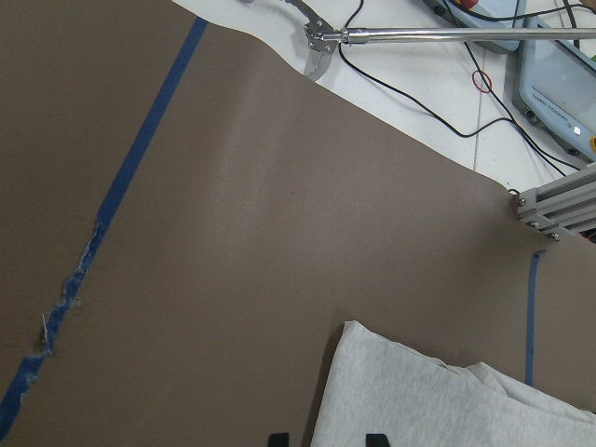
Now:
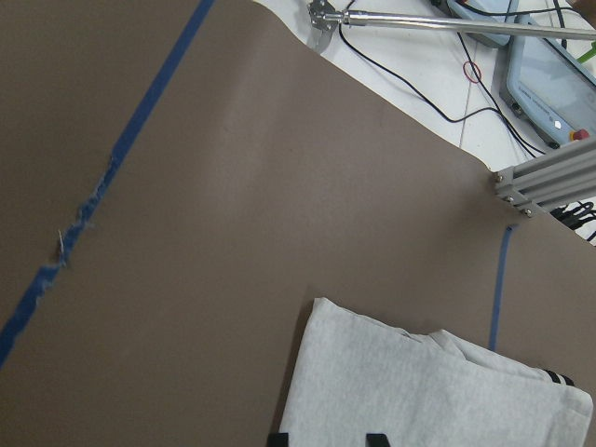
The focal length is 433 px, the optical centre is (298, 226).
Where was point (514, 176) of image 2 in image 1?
[538, 199]
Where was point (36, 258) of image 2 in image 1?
[17, 347]
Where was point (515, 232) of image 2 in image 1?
[543, 259]
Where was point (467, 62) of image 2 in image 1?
[475, 72]
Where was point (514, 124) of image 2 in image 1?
[530, 133]
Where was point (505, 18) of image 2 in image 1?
[513, 22]
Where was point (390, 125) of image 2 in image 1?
[400, 154]
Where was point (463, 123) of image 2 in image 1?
[476, 137]
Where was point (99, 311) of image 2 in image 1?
[89, 400]
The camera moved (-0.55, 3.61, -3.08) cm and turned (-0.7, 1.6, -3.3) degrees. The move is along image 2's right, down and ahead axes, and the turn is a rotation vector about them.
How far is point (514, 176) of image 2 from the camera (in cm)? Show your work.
Match in image 1: (538, 199)
Lens distortion: small
Corrected for the turn = (538, 199) rotated by (0.7, -1.6, 3.3) degrees = (524, 207)
Disparity in y = 207 − 176 = 31 px
Pixels from centre = 207 − 226 = -19 px
Depth = (focal length × move down − pixels from centre × move ahead) ÷ disparity = (433 × 3.61 − (-19) × (-3.08)) ÷ 31 = (1563.13 − 58.52) ÷ 31 = 1504.61 ÷ 31 = 48.5 cm
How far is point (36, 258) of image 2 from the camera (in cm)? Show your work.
Match in image 1: (17, 347)
Lens distortion: small
Corrected for the turn = (17, 347) rotated by (0.7, -1.6, 3.3) degrees = (-6, 327)
Disparity in y = 327 − 258 = 69 px
Pixels from centre = 327 − 226 = 101 px
Depth = (focal length × move down − pixels from centre × move ahead) ÷ disparity = (433 × 3.61 − 101 × (-3.08)) ÷ 69 = (1563.13 − (-311.08)) ÷ 69 = 1874.21 ÷ 69 = 27.2 cm
